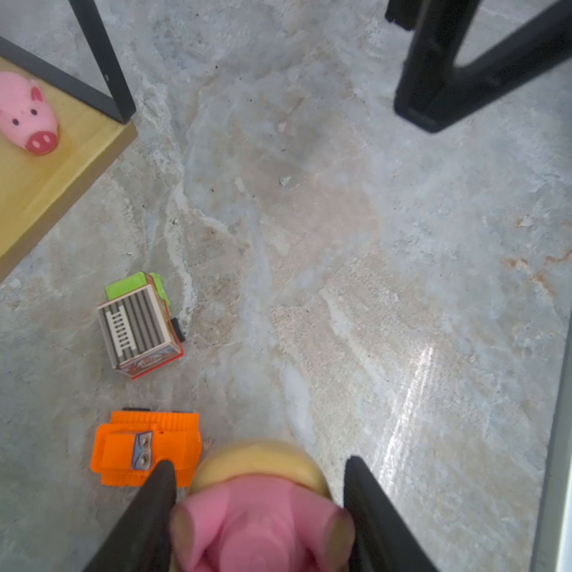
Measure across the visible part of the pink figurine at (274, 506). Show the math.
Real size ≈ 3.8 cm
Endpoints: (175, 506), (339, 506)
Size in pixels = 339 − 175 = 164 px
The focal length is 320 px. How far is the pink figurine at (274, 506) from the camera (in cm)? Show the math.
Distance from the camera = focal length × real size ÷ size in pixels = 320 × 3.8 ÷ 164 = 7.4 cm
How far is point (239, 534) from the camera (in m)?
0.074
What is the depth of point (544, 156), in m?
0.218
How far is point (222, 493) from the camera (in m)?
0.083
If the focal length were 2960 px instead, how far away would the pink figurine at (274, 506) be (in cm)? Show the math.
Distance from the camera = focal length × real size ÷ size in pixels = 2960 × 3.8 ÷ 164 = 68.6 cm
